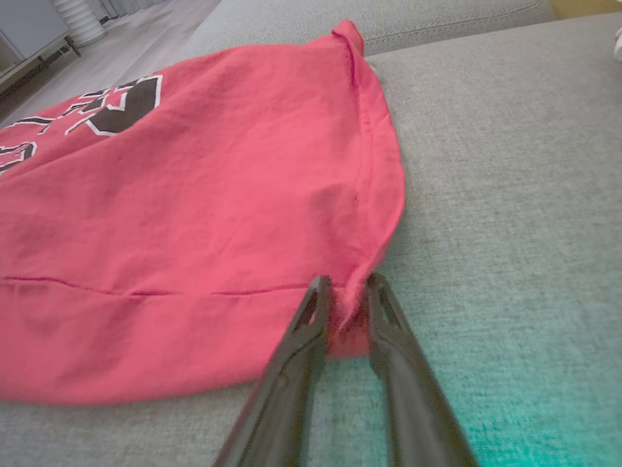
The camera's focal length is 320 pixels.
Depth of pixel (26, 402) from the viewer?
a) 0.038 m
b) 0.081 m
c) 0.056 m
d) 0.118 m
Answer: d)
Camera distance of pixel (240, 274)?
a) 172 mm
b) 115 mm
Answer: b)
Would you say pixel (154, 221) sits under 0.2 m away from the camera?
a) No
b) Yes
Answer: b)
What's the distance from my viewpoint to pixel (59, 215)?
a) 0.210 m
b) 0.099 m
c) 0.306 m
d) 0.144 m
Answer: d)
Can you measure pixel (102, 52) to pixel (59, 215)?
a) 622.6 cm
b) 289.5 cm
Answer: b)
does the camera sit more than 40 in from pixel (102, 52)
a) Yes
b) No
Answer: a)
